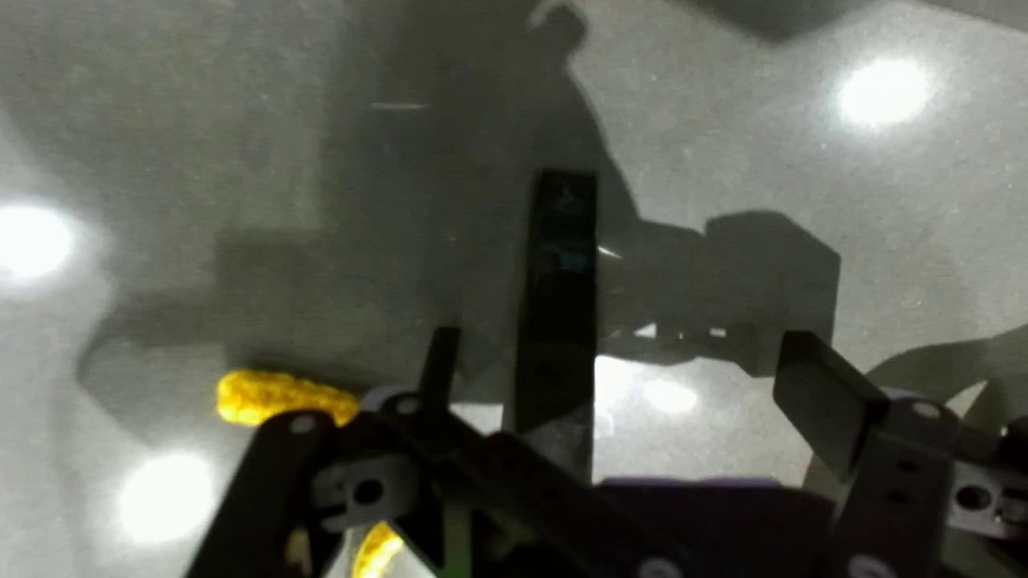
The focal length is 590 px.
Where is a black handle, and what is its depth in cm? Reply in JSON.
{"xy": [558, 314], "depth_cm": 15.5}
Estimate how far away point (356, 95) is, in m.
0.14
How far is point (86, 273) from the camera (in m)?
0.14
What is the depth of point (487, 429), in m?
0.16
